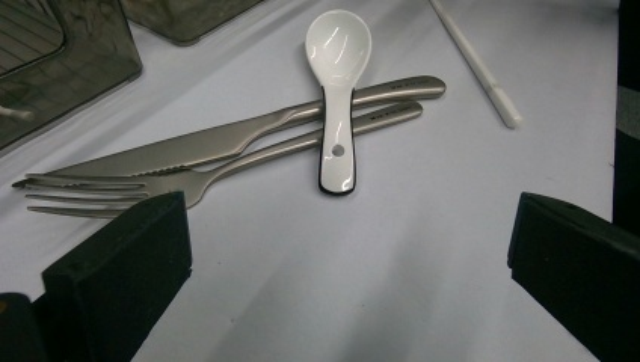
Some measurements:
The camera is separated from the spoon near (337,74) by 196 mm.
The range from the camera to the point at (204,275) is 129 mm.
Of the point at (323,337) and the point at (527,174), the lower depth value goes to the point at (323,337).
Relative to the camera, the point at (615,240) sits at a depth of 60 mm.
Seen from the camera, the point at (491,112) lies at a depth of 207 mm.
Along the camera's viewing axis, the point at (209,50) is 217 mm out.
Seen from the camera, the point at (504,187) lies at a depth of 171 mm.
